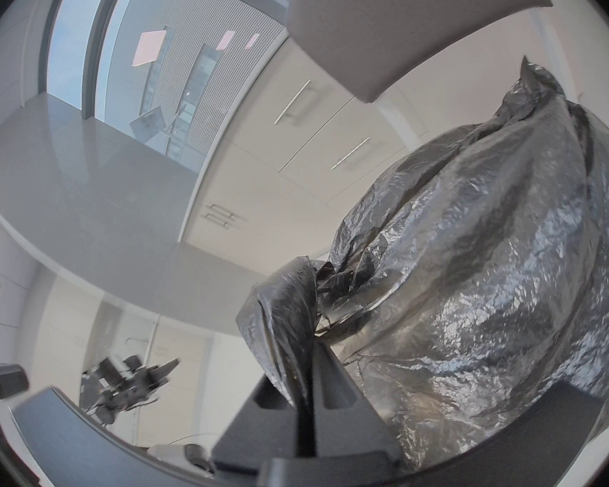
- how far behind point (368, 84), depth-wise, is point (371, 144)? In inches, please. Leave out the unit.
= 12.2
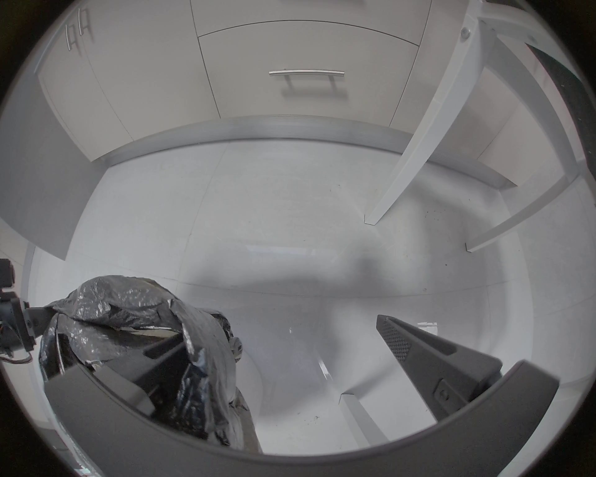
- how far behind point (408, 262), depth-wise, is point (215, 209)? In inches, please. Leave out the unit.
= 1.8
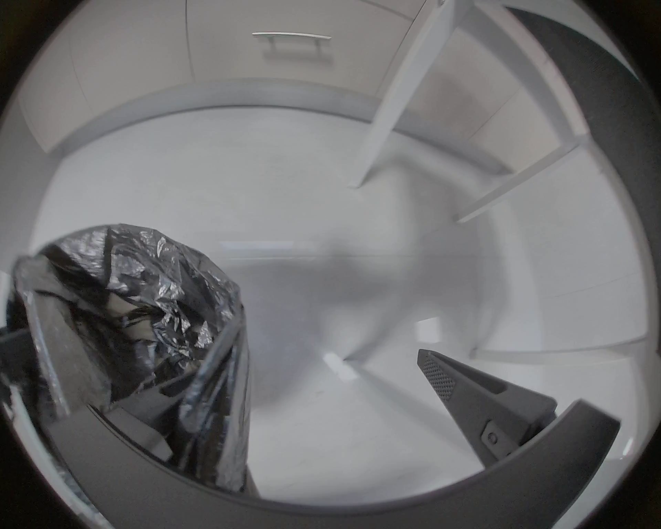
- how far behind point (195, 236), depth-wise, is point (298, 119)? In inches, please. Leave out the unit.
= 5.5
